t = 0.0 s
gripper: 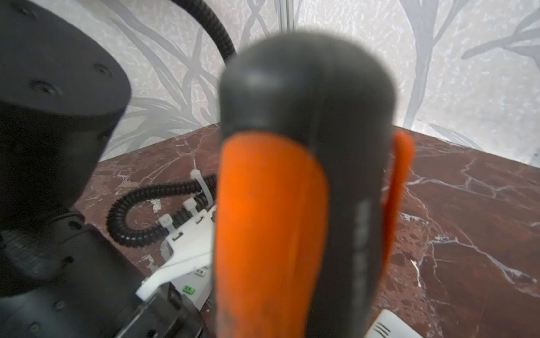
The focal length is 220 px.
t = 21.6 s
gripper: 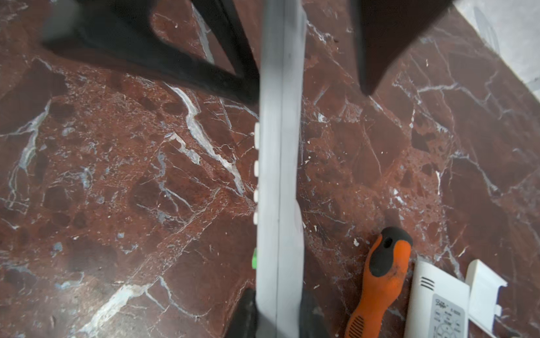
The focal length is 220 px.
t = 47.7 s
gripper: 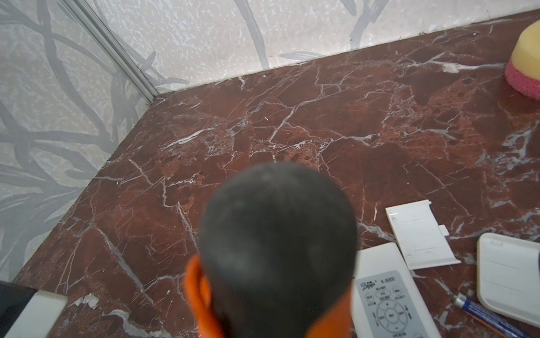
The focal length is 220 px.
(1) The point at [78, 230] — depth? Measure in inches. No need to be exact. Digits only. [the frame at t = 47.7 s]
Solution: 16
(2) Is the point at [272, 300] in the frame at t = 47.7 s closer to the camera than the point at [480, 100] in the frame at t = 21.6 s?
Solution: Yes
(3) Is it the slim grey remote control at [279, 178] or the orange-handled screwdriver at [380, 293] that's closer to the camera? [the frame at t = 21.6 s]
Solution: slim grey remote control
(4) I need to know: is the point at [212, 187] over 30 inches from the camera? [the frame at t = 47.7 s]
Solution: No
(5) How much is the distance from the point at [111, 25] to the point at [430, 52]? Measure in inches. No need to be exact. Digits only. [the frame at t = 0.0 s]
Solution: 25
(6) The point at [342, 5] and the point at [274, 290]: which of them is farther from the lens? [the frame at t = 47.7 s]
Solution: point at [342, 5]
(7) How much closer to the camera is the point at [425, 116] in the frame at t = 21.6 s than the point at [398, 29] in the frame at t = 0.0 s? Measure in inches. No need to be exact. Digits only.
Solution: 6
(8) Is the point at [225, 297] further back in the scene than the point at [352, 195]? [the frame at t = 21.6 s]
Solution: No
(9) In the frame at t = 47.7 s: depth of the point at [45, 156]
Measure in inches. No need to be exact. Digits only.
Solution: 19
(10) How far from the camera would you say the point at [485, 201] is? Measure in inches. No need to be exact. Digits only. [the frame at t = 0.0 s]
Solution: 11
